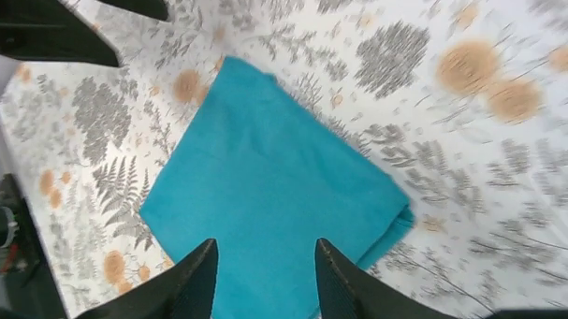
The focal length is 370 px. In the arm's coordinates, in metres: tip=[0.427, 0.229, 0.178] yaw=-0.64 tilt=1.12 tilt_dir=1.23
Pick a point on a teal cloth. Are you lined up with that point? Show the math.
Teal cloth: at (256, 178)
Where the gripper would land if it went straight down: (373, 251)
Error right in the image ≈ -0.098 m
Error up in the image ≈ 0.065 m
Image right, in the arm's axes = (cos(yaw), sin(yaw)) = (cos(-0.64), sin(-0.64)) = (0.802, -0.597)
Image up, in the arm's axes = (-sin(yaw), cos(yaw)) = (0.597, 0.802)
Move = error right * image right + error up * image up = -0.098 * (0.802, -0.597) + 0.065 * (0.597, 0.802) = (-0.040, 0.111) m
Target = tip + move = (0.427, 0.229) + (-0.040, 0.111) = (0.387, 0.340) m
Length of the move = sqrt((-0.040)^2 + 0.111^2) = 0.118 m
Lined up (within 0.02 m)? 0.118 >= 0.02, so no
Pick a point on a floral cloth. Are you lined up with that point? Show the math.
Floral cloth: at (435, 68)
Where the gripper would land if it went straight down: (373, 251)
Error right in the image ≈ 0.052 m
Error up in the image ≈ 0.137 m
Image right, in the arm's axes = (cos(yaw), sin(yaw)) = (cos(-0.64), sin(-0.64)) = (0.802, -0.597)
Image up, in the arm's axes = (-sin(yaw), cos(yaw)) = (0.597, 0.802)
Move = error right * image right + error up * image up = 0.052 * (0.802, -0.597) + 0.137 * (0.597, 0.802) = (0.123, 0.079) m
Target = tip + move = (0.427, 0.229) + (0.123, 0.079) = (0.550, 0.308) m
Length of the move = sqrt(0.123^2 + 0.079^2) = 0.146 m
Lined up (within 0.02 m)? 0.146 >= 0.02, so no
